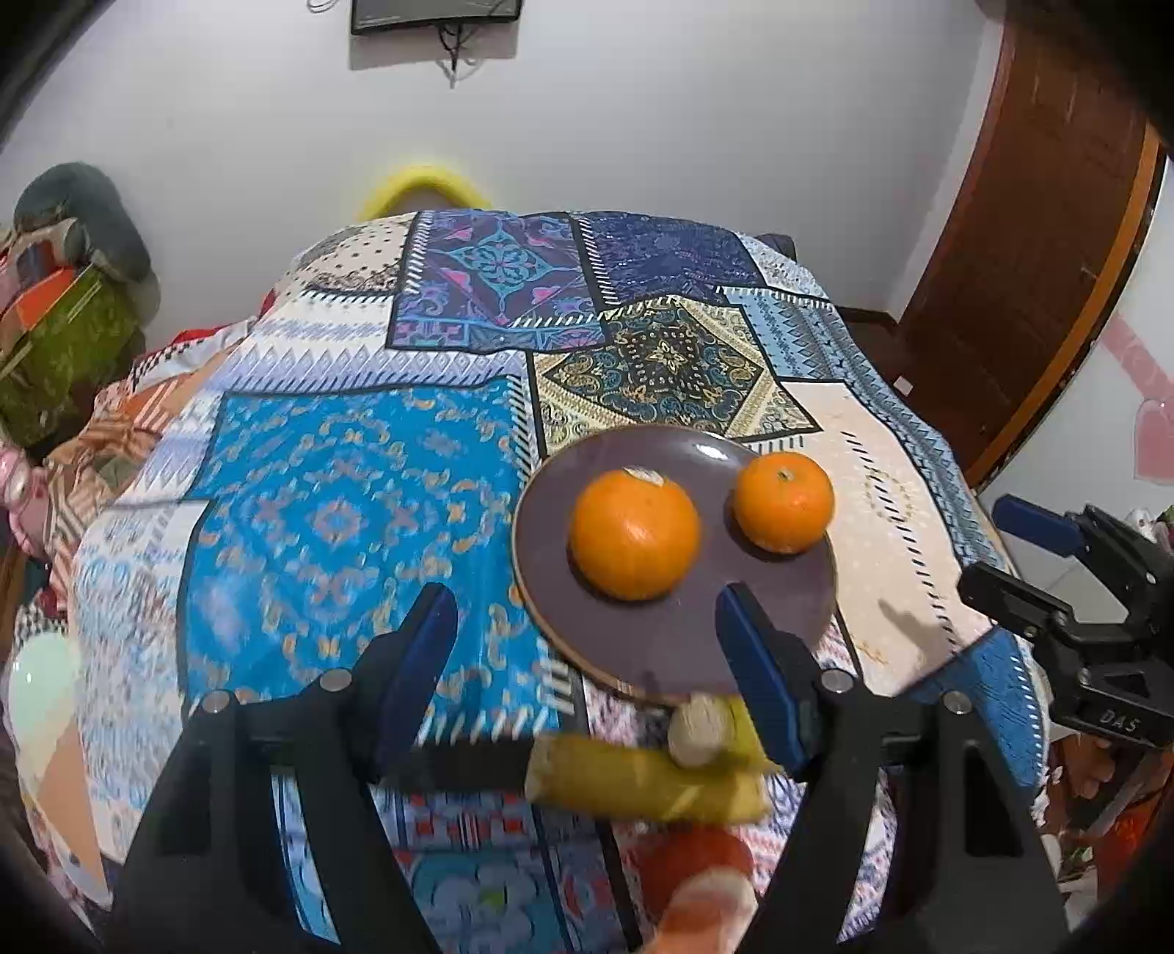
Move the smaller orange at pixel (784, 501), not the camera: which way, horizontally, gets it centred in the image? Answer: Left
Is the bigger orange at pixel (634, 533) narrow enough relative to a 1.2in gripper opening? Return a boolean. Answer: False
